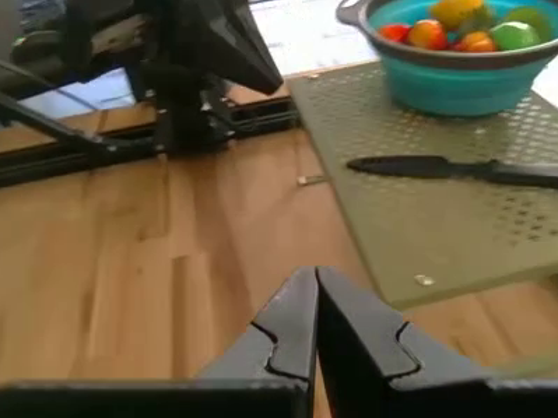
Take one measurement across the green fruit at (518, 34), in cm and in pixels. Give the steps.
Real size ≈ 3.5 cm
Opposite edges: (493, 38), (536, 32)
Size in pixels = √((536 - 493)² + (38 - 32)²) = 43 px
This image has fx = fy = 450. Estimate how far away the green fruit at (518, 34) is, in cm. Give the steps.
Distance from the camera = focal length × real size / size in pixels = 450 × 3.5 / 43 = 36.6 cm
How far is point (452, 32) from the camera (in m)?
0.45
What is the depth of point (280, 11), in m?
3.23
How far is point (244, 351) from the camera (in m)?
0.06
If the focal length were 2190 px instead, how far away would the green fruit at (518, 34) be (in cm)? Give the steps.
Distance from the camera = focal length × real size / size in pixels = 2190 × 3.5 / 43 = 178.3 cm
